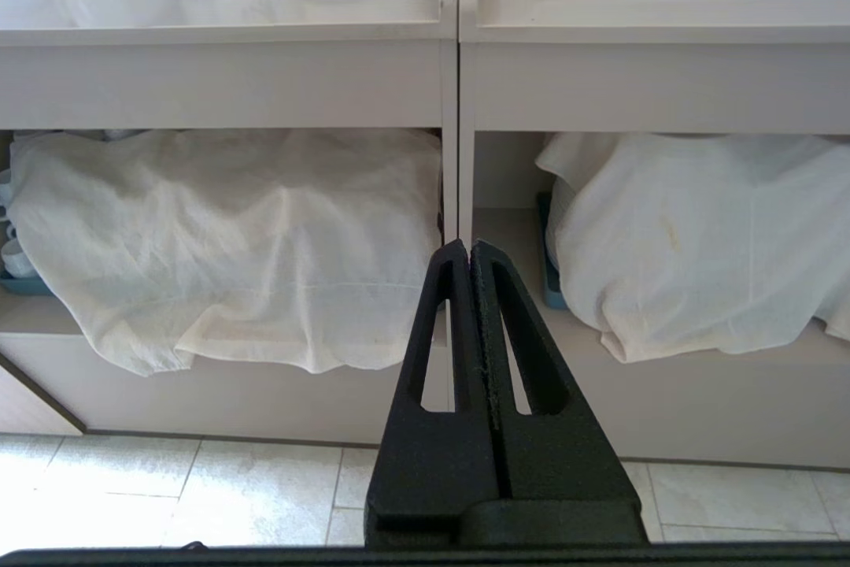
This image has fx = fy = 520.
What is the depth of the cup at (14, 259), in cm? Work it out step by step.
Actual span ≈ 6.5 cm
Edges: (5, 244), (25, 278)
Span in the image = √((25 - 5)² + (278 - 244)²) = 39 px
Depth = focal length × actual span / span in the image = 520 × 6.5 / 39 = 86.7 cm
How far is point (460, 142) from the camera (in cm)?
53.0
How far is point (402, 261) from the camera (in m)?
0.782
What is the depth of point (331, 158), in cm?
77.9
